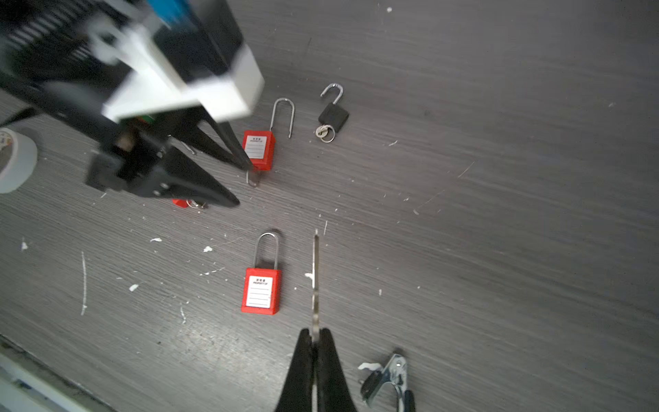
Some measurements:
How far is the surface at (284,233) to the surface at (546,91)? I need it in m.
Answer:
0.379
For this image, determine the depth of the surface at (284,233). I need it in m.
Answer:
0.291
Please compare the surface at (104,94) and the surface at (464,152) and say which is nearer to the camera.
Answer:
surface at (104,94)
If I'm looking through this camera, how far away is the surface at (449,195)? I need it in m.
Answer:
0.280
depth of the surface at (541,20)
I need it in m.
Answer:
0.325
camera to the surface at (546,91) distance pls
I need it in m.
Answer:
0.298
